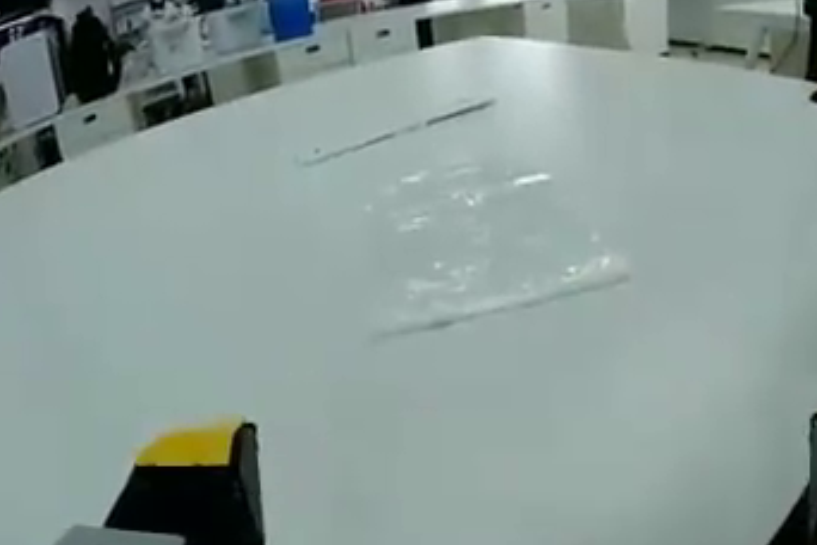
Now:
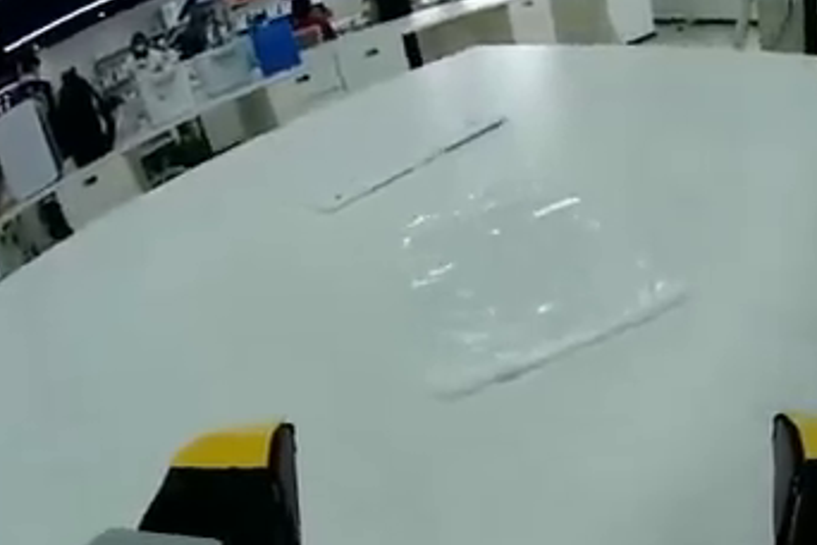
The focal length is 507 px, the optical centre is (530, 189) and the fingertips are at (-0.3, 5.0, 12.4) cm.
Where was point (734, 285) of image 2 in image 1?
[684, 270]
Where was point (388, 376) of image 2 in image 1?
[332, 314]
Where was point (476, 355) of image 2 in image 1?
[418, 303]
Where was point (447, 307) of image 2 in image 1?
[401, 258]
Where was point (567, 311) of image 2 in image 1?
[514, 273]
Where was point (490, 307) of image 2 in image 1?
[439, 261]
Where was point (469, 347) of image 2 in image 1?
[413, 295]
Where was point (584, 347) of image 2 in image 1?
[523, 307]
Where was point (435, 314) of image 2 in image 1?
[389, 263]
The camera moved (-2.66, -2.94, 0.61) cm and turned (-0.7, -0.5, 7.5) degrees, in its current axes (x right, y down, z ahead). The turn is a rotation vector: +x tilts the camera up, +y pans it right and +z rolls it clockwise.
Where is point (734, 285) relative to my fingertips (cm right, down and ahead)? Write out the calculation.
Same point in image 1: (684, 270)
Lens distortion: too large to triangulate
Depth by eye ≈ 32.8 cm
Right of the camera ≈ 14.2 cm
Down from the camera ≈ 6.7 cm
From the fingertips = (right, down, depth) - fingertips = (14.2, 6.7, 32.8) - (-0.3, 5.0, 12.4) = (14.5, 1.7, 20.4) cm
Between the fingers? no
